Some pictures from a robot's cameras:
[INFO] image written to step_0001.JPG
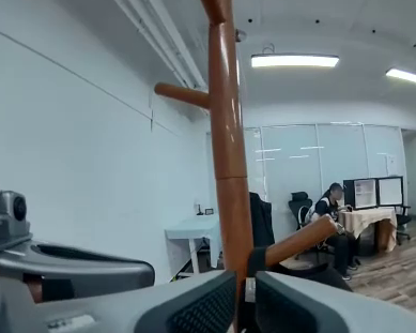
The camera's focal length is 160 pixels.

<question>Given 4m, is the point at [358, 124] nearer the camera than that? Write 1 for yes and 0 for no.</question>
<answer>1</answer>
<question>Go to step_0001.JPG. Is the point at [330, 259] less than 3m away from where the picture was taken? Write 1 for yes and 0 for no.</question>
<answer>1</answer>
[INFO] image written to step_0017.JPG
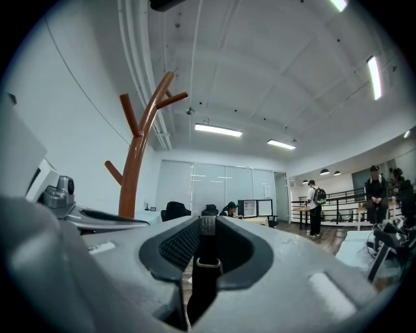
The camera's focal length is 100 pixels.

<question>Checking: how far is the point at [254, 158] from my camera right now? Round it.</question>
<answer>3.8m</answer>
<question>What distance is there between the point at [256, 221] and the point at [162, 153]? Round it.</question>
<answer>3.3m</answer>
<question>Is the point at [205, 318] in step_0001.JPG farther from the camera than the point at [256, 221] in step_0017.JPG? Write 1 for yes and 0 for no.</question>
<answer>0</answer>
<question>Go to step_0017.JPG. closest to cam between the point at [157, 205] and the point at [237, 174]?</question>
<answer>the point at [157, 205]</answer>
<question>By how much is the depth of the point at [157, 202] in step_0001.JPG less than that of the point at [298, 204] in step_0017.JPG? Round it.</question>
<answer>1.4m</answer>
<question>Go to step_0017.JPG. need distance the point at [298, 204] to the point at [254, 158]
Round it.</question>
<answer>2.9m</answer>
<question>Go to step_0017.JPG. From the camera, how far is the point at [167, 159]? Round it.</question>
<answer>3.0m</answer>
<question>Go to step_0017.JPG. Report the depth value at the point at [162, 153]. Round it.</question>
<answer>3.0m</answer>
